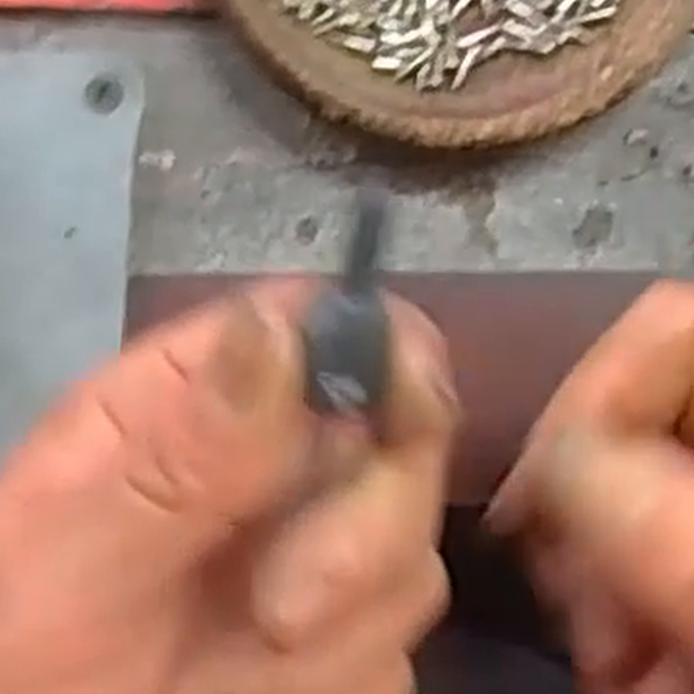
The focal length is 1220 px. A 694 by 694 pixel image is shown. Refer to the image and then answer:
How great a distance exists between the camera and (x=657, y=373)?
198mm

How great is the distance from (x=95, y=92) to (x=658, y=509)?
0.14 m

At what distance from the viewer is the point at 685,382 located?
19.8 cm

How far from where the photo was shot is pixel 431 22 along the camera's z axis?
25.4 centimetres

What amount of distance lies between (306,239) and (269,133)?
25mm

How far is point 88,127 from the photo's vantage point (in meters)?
0.26

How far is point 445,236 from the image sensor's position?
270 millimetres

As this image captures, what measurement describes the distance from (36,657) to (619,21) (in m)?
0.17

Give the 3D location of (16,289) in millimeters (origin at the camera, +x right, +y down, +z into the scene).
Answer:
(-68, -12, 255)

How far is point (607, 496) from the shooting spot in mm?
186

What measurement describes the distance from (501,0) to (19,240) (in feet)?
0.37

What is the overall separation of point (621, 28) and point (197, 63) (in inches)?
3.63

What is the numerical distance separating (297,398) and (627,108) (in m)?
0.13

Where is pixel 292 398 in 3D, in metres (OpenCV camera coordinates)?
(-0.008, 0.007, 0.177)

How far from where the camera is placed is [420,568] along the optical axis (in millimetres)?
198

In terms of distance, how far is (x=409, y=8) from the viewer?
0.25 m

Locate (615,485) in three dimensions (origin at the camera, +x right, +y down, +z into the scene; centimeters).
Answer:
(4.0, 2.0, 18.6)

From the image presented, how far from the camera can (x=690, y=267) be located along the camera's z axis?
0.894 feet
